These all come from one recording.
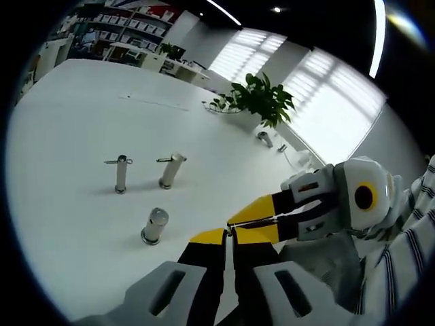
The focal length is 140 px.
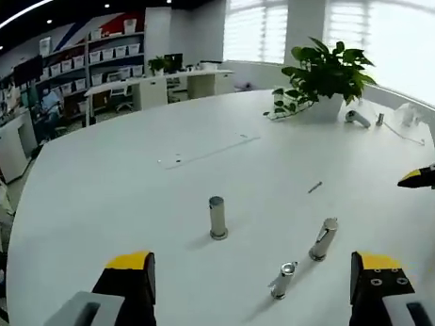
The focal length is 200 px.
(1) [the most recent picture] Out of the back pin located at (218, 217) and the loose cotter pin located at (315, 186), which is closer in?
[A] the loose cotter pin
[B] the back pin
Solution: B
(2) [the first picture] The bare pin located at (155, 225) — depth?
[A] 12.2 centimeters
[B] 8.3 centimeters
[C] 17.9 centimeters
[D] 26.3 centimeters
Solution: A
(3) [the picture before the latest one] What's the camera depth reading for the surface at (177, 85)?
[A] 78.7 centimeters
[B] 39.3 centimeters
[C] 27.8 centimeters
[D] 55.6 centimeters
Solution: A
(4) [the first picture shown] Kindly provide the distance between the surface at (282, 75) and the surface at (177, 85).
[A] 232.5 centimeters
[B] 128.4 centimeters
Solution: A
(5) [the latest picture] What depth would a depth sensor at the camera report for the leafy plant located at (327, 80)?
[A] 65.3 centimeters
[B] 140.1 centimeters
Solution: A
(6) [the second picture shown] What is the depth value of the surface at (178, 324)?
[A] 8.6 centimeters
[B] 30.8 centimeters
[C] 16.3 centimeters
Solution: C
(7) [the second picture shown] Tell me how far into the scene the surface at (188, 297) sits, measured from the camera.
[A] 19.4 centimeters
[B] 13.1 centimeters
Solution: A
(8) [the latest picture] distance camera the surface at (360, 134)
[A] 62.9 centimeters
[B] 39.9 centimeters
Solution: A
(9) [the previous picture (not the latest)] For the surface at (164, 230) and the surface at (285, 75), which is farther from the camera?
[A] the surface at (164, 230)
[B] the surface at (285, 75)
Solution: B
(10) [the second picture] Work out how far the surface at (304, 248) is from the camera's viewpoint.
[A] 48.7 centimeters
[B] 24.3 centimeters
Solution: B
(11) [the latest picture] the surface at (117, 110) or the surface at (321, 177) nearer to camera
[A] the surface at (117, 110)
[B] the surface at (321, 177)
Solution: B
